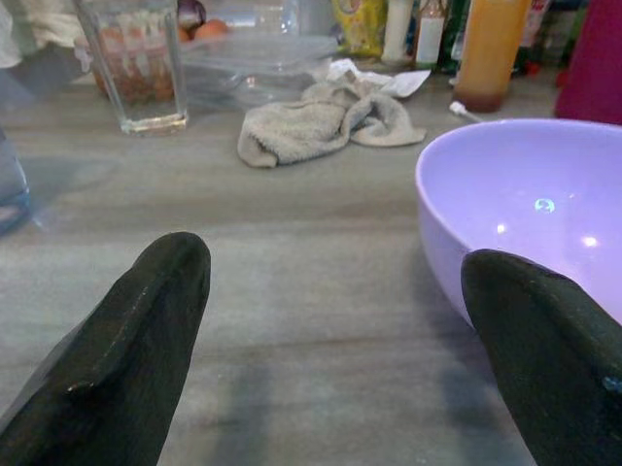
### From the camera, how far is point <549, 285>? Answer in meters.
0.073 m

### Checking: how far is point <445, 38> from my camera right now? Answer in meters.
0.476 m

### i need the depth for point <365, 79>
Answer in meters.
0.457 m

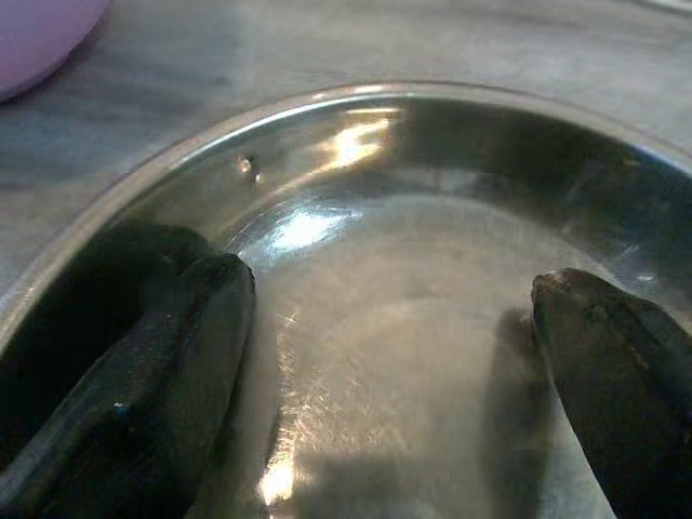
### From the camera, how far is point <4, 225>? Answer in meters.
0.103 m

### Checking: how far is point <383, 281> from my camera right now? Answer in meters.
0.109 m

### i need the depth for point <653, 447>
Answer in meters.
0.062 m

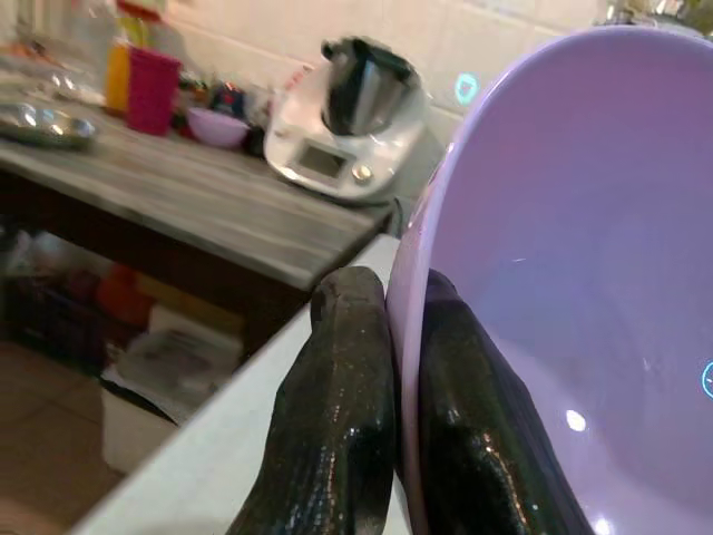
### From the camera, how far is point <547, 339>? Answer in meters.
0.136 m

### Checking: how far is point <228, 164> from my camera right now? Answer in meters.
0.951 m

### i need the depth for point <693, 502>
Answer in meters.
0.133 m

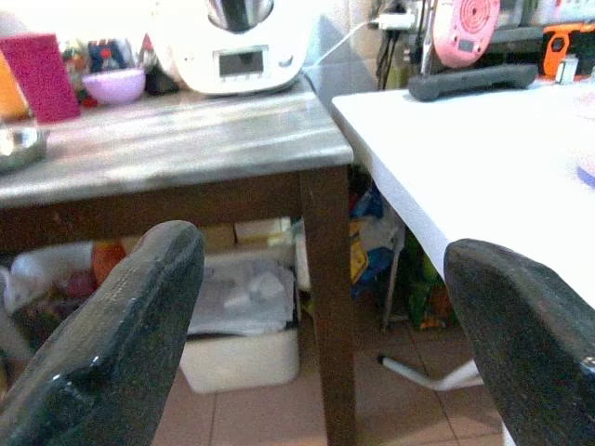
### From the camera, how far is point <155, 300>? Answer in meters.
0.068 m

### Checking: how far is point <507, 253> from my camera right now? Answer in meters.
0.082 m

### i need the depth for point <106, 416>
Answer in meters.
0.057 m

